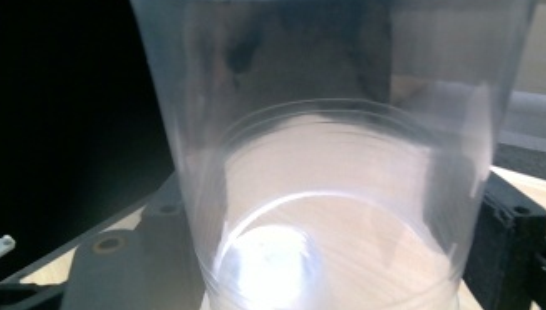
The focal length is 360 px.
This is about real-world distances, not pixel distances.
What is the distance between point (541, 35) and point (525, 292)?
1.671 metres

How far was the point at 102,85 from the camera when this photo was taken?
1.119 metres

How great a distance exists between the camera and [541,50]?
135.1cm

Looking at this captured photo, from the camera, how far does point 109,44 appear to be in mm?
1134

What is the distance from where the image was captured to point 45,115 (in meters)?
1.017

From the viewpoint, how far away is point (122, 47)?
1166mm

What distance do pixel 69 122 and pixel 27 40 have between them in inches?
9.05

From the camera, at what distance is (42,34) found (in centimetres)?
99.7

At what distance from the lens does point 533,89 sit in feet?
4.732

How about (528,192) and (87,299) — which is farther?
(528,192)

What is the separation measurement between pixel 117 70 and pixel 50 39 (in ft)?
0.625

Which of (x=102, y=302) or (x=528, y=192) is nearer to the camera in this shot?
(x=102, y=302)

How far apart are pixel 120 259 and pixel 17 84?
1119mm

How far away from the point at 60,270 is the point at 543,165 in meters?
1.762

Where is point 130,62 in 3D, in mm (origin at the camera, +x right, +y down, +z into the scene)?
(-455, -298, 1186)

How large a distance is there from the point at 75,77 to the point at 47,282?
75.6 cm

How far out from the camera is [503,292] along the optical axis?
0.237 feet

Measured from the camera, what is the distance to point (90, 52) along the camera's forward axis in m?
1.094

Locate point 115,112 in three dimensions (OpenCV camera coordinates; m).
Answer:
(-0.475, -0.129, 1.124)

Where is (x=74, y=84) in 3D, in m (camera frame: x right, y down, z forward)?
(-0.567, -0.203, 1.064)
